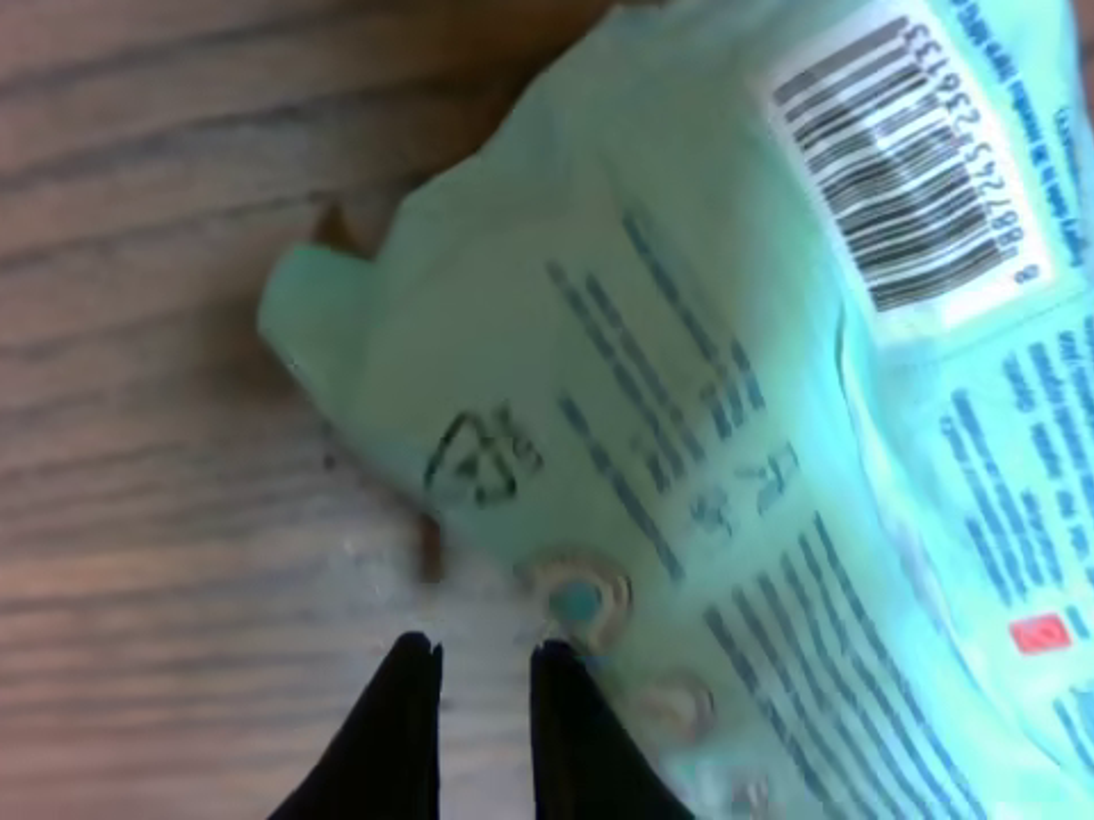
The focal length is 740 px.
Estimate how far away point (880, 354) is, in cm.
8.8
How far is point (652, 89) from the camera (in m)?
0.078
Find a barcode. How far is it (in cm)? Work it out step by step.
Pixel: (880, 105)
Edges: (830, 213), (992, 130)
Size in the image = √((992 − 830)² + (213 − 130)²) = 182 px
Real size ≈ 1.9 cm
Distance = focal length × real size ÷ size in the image = 740 × 1.9 ÷ 182 = 7.7 cm
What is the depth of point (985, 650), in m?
0.101
